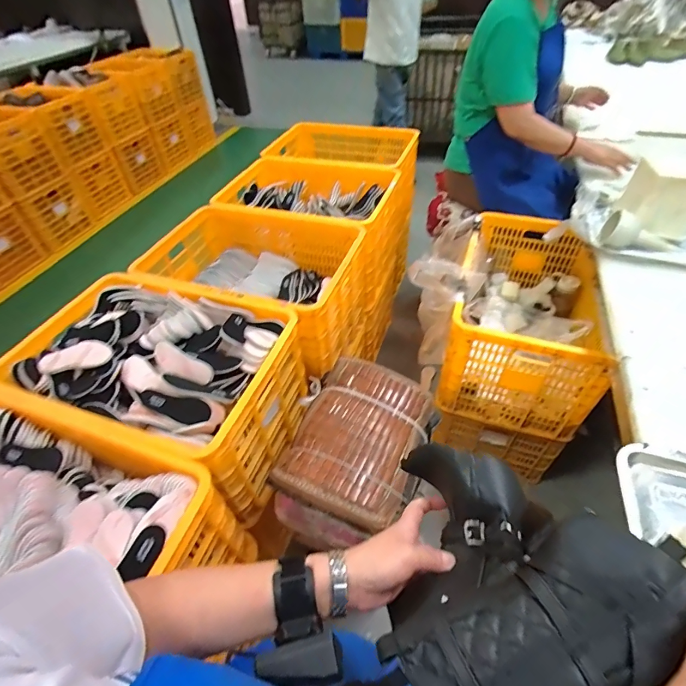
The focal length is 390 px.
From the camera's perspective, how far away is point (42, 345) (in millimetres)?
951

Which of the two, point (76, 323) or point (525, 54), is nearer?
point (76, 323)

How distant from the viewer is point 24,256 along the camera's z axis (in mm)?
2159

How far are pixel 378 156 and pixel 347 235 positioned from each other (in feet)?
3.591

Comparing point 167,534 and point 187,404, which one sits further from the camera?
point 187,404

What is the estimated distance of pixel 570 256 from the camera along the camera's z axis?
139.1 centimetres

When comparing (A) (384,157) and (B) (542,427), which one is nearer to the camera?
(B) (542,427)

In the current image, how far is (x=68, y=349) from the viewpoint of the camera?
87.2 centimetres

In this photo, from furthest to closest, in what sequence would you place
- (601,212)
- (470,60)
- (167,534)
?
1. (470,60)
2. (601,212)
3. (167,534)

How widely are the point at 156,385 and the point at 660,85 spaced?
2.683m

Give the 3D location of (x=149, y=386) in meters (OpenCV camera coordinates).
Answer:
(-0.414, 0.093, 0.841)

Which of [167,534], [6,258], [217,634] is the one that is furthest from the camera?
[6,258]

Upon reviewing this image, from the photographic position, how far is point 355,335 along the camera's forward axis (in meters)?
1.387

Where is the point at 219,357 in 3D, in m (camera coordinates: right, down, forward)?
(-0.296, 0.035, 0.941)

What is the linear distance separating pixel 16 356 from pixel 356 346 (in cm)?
97.1

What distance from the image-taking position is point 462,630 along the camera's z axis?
26.5cm

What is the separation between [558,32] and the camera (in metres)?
1.233

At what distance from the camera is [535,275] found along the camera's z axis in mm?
1474

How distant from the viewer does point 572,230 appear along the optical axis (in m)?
1.133

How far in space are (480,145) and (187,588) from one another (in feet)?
4.877

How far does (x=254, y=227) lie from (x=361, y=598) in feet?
4.337

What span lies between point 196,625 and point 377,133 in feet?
7.320

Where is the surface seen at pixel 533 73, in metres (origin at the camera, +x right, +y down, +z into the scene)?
(0.567, -0.802, 1.167)
